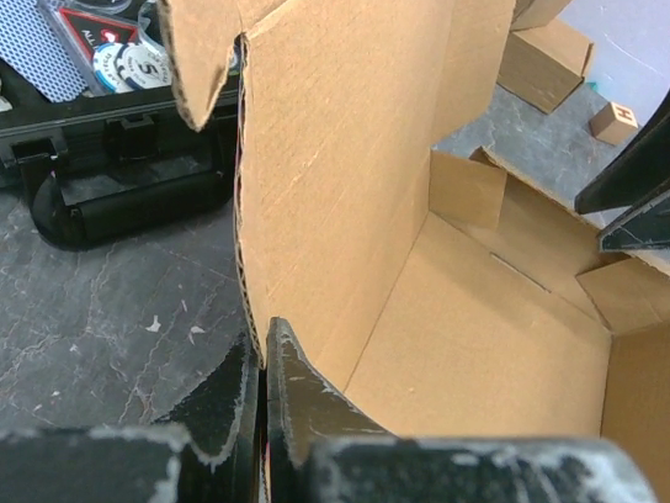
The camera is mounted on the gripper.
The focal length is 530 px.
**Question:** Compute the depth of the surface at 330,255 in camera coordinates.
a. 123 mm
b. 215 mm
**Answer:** b

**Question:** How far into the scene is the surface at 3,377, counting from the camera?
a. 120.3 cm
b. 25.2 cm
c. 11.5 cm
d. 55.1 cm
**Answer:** b

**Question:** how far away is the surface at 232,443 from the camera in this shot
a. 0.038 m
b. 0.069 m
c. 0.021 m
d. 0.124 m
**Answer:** b

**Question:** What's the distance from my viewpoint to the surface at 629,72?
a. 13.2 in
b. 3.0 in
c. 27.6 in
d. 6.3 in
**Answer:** c

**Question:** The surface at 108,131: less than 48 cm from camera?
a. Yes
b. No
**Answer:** a

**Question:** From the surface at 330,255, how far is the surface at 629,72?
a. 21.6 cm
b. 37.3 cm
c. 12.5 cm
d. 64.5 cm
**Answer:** d

